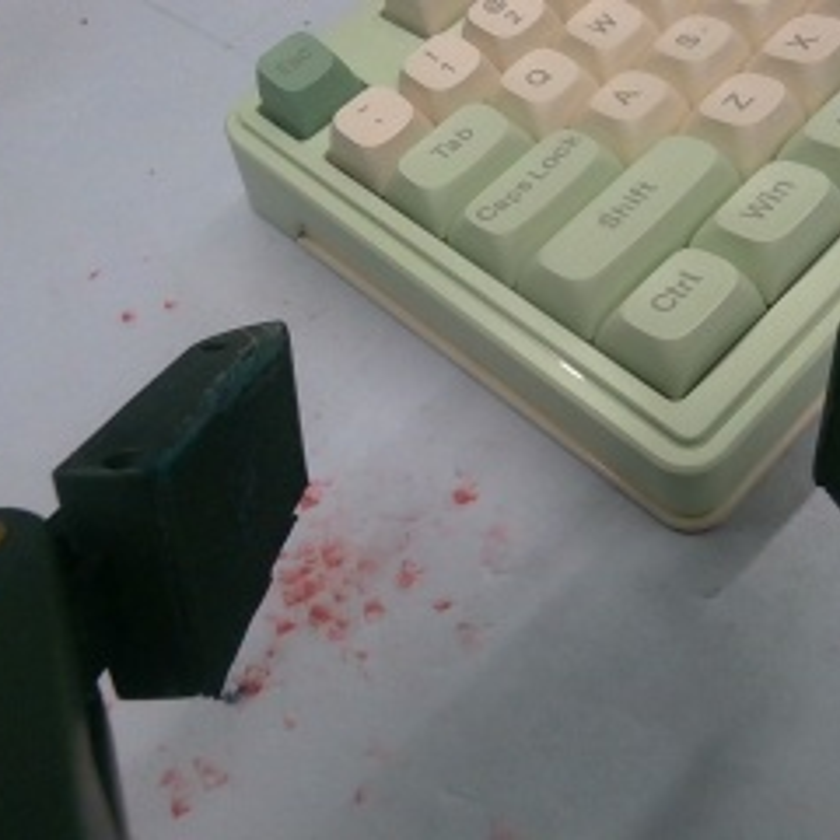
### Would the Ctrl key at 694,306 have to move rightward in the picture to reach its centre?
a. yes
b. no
b

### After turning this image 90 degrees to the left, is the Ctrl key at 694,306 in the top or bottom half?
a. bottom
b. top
b

